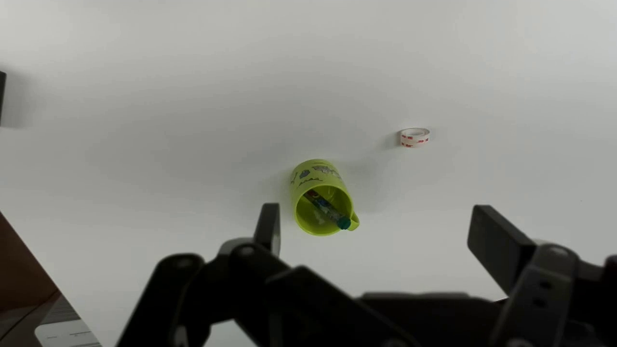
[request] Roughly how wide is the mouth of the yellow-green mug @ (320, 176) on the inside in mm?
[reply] 80
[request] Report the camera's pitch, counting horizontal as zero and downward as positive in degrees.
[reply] 65
